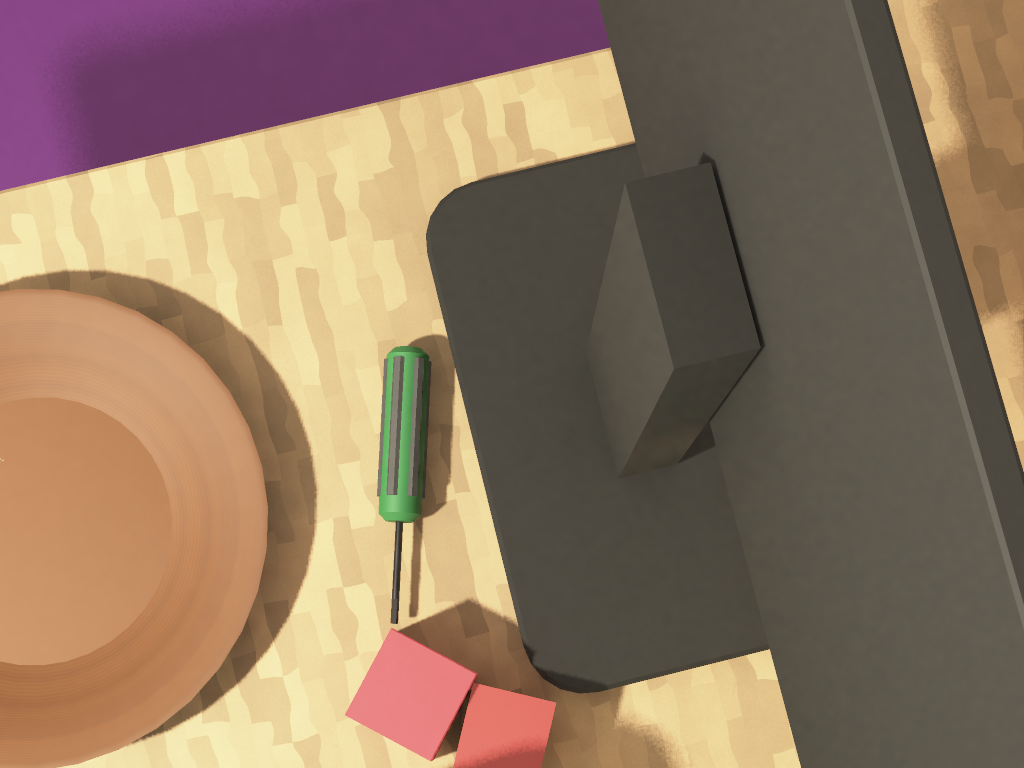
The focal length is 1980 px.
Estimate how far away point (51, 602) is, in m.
0.815
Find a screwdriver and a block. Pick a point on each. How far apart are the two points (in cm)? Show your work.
Screwdriver: at (403, 446), depth ≈ 81.2 cm
Block: at (504, 730), depth ≈ 77.9 cm
Offset across the image ≈ 11.8 cm
Depth offset = 81.2 - 77.9 = 3.3 cm
Straight-line distance = √(offset across the image² + depth offset²) = √(11.8² + 3.3²) = 12.3 cm
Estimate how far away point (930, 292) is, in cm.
36.8
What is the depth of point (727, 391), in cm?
62.9
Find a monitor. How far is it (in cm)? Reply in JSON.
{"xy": [791, 374], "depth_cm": 52.5}
